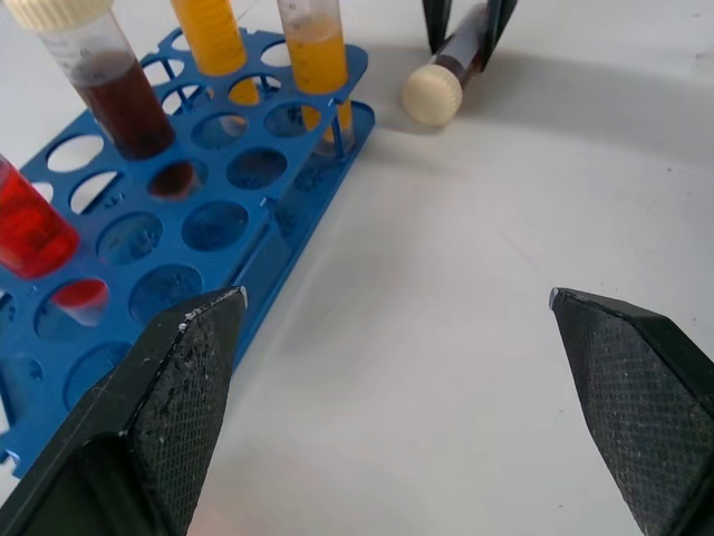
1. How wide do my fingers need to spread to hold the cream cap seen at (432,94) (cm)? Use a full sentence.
A grasp on the cream cap seen at (432,94) requires a jaw opening of about 3.3 cm.
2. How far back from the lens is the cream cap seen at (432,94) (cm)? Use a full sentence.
The camera's distance to the cream cap seen at (432,94) comes out to 24.7 cm.
